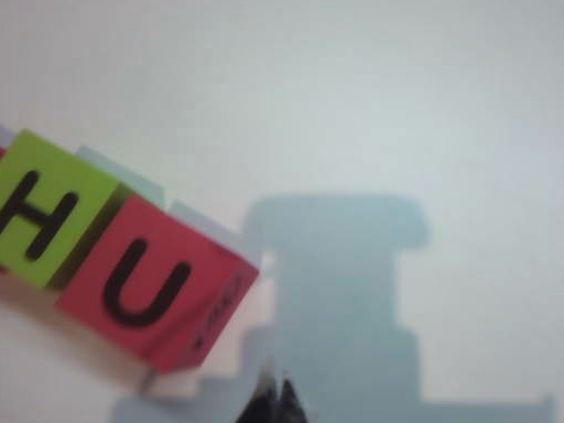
open gripper how much for the red block at column 158, row 286? Answer in a sentence.
=> The physical width of the red block at column 158, row 286 comes out to 2.4 inches.
